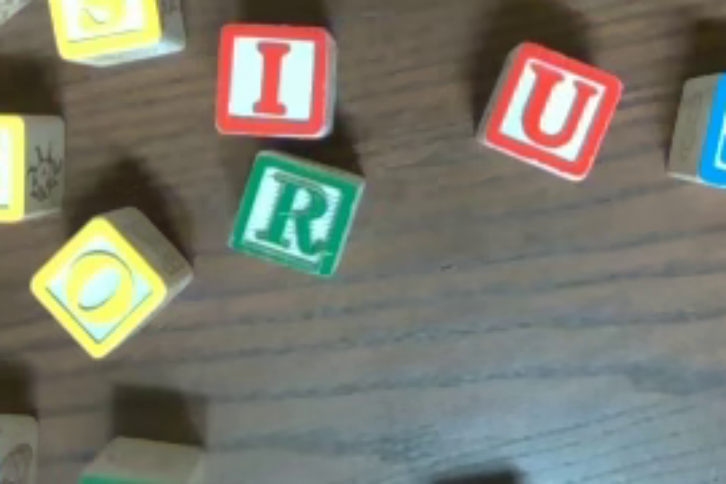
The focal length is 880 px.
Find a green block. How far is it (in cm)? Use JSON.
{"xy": [302, 194], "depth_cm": 24.1}
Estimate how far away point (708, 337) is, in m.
0.264
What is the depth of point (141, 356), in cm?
27.3
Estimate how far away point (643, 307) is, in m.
0.265
